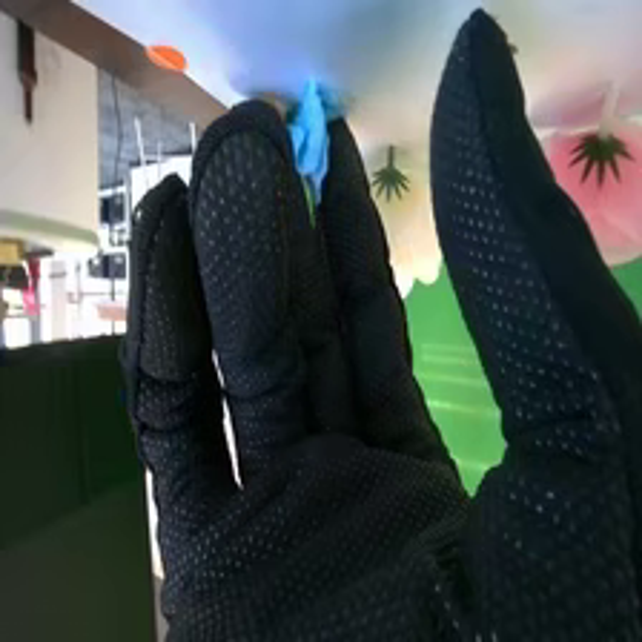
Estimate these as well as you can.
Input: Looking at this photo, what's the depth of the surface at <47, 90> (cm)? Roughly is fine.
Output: 162cm.
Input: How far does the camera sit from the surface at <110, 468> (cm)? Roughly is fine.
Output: Around 54cm.
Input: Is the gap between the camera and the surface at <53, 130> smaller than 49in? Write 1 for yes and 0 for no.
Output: 0
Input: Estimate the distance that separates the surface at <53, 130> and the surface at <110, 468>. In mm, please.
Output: Roughly 1641mm.
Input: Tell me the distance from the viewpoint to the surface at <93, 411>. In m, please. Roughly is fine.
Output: It's roughly 0.52m from the lens.
